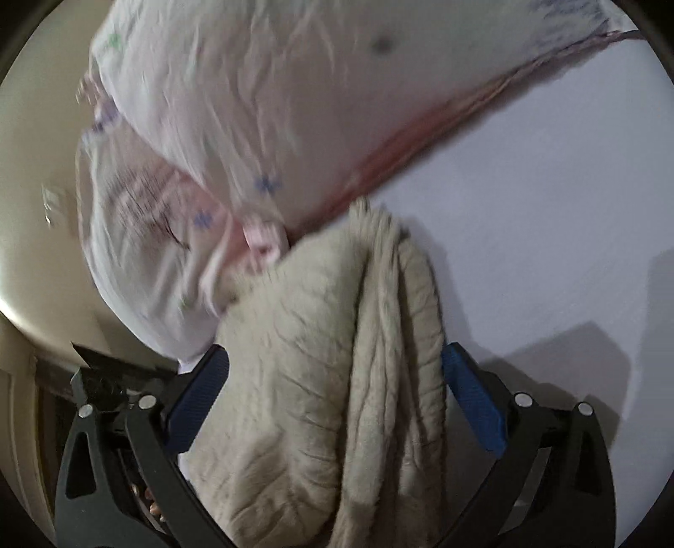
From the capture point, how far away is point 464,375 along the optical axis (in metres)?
0.09

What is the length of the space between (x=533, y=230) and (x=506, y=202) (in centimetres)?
2.7

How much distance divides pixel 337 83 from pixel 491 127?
4.75 inches

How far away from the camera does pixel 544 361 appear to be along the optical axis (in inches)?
3.53

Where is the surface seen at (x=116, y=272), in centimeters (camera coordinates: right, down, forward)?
(-31.2, -1.3, 27.1)

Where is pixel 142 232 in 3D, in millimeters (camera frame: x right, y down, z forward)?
(-227, -57, 239)

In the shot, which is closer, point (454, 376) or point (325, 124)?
point (454, 376)

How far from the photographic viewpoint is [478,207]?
146 millimetres

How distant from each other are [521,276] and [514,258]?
1.1cm

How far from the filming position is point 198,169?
179mm

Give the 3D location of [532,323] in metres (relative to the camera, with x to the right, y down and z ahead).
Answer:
(0.100, 0.021, 0.102)

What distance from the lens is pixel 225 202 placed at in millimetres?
213

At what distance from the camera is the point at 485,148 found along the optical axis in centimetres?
14.8

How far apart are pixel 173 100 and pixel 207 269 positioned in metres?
0.18

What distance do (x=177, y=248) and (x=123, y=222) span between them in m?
0.09

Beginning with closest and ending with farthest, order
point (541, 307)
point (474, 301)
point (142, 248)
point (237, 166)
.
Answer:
point (541, 307), point (474, 301), point (237, 166), point (142, 248)

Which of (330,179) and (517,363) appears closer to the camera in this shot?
(517,363)

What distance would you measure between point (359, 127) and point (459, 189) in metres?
0.08

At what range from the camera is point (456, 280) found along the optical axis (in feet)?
0.48

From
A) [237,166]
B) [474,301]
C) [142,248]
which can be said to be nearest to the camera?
[474,301]

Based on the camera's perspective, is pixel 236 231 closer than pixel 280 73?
No

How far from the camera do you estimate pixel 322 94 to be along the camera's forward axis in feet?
0.44

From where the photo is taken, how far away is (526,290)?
0.362 feet
